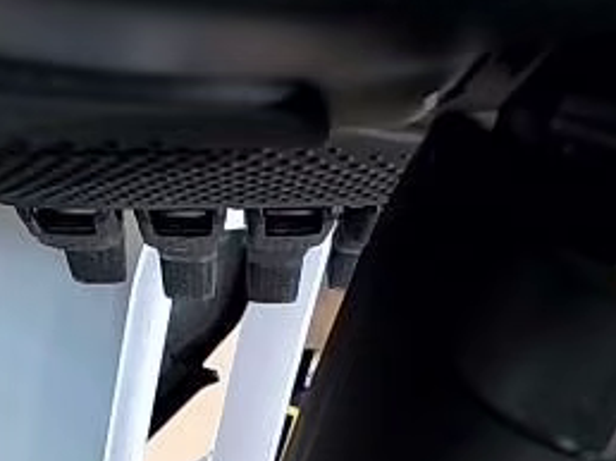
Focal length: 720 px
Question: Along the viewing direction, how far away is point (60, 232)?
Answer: Estimated at 13.7 cm.

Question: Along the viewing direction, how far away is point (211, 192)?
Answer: Estimated at 10.2 cm.

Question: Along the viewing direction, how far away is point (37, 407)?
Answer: Estimated at 52.7 cm.

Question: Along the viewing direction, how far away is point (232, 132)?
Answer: Estimated at 7.2 cm.

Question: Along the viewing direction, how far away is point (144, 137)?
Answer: Estimated at 7.5 cm.

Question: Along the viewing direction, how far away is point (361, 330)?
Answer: Estimated at 6.4 cm.

